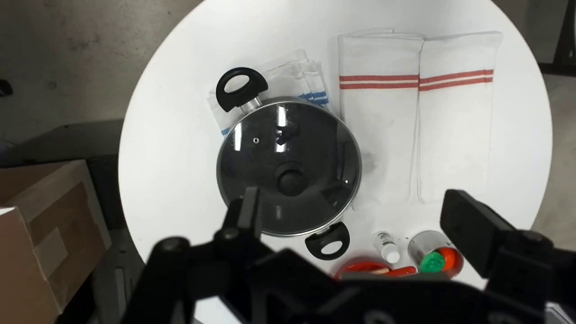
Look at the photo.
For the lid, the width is twenty-four centimetres.
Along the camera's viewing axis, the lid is fifty-four centimetres out.
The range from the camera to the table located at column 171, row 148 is sixty-six centimetres.
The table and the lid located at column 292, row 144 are twenty-seven centimetres apart.
